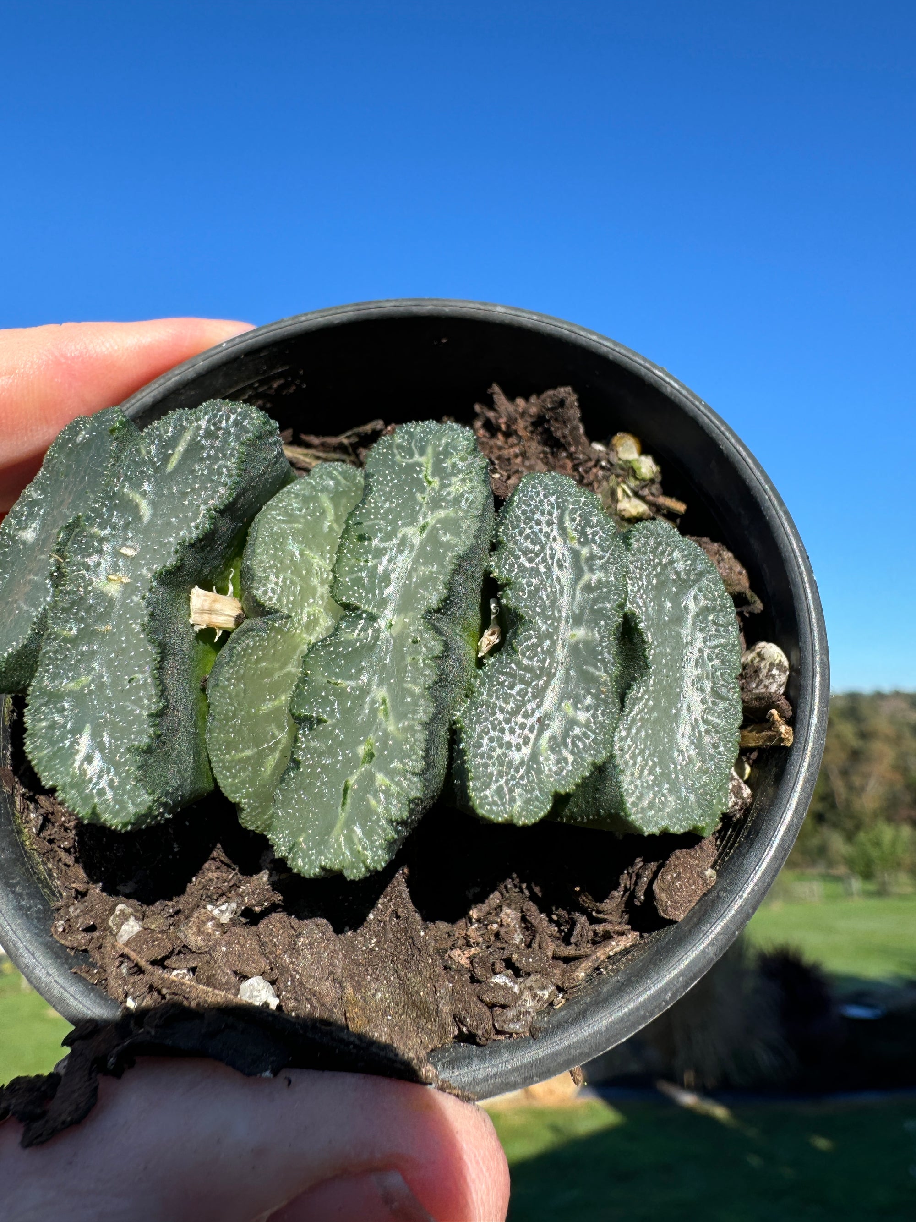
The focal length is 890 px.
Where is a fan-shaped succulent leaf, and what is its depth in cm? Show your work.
Pixel: (389, 656)
Edge pixels: (334, 869), (451, 425)
Span in the image = √((451 − 334)² + (869 − 425)²) = 459 px
Actual span ≈ 3.9 cm
Distance from the camera = focal length × actual span ÷ span in the image = 890 × 3.9 ÷ 459 = 7.6 cm
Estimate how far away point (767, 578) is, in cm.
9.3
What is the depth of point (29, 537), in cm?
8.4
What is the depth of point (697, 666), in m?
0.083
